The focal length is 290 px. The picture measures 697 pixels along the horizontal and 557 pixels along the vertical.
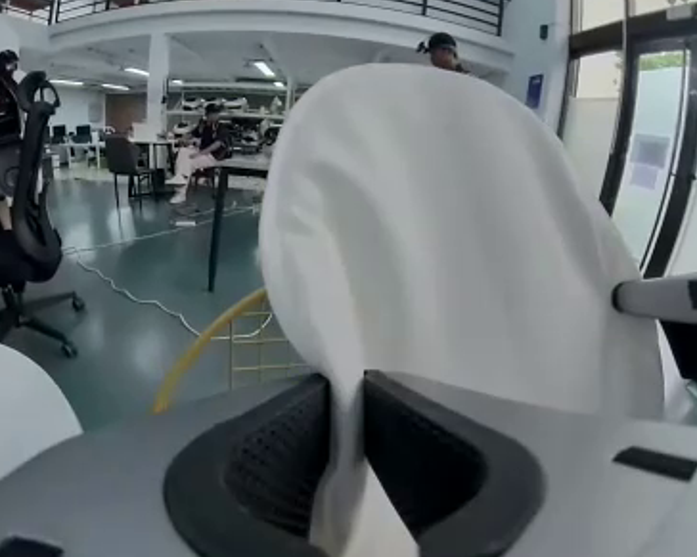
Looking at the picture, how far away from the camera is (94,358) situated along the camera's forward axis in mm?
935

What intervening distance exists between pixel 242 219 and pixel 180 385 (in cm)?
202.2

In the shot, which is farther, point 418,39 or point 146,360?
point 418,39

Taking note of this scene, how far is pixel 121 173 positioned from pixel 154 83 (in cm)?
172.0

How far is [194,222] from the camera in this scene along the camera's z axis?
2.408 metres

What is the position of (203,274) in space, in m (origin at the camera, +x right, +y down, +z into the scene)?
(-0.884, -0.009, 1.661)

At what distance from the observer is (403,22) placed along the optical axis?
2.796 meters

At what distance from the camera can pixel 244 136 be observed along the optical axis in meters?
3.569

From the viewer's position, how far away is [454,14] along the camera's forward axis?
116.15 inches

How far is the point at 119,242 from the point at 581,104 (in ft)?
15.887

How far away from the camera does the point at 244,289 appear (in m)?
1.581

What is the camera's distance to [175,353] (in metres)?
1.065

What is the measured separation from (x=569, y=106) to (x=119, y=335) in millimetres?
4621

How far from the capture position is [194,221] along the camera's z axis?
2450mm

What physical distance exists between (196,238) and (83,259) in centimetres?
84.9

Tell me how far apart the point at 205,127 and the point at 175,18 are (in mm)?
1746

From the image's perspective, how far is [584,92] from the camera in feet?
7.733

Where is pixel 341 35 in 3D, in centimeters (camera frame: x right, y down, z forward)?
(-7.5, -310.3, 292.1)

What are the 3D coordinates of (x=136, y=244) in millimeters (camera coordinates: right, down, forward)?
(-1589, -220, 1866)

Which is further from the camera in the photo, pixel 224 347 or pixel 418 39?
pixel 418 39
